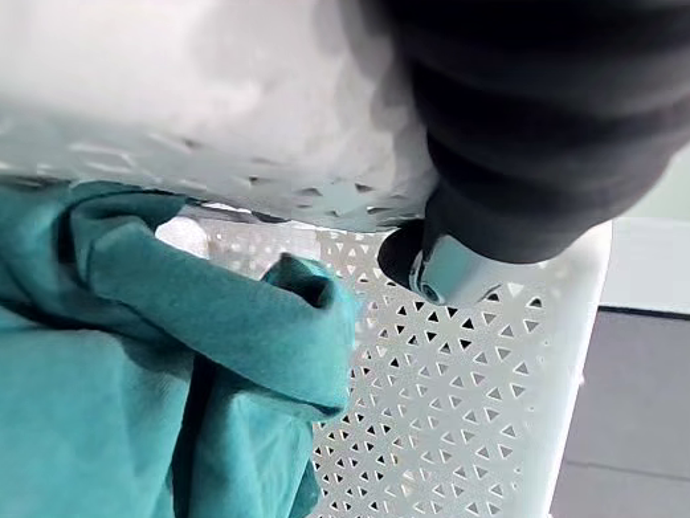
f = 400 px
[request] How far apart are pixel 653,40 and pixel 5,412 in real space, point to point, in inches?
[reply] Roughly 4in
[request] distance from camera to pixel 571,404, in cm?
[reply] Roughly 15cm
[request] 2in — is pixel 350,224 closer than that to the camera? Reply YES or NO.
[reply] NO
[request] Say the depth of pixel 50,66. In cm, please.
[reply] Roughly 4cm
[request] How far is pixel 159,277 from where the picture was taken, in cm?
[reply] Roughly 8cm
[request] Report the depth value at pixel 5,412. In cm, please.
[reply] Roughly 6cm
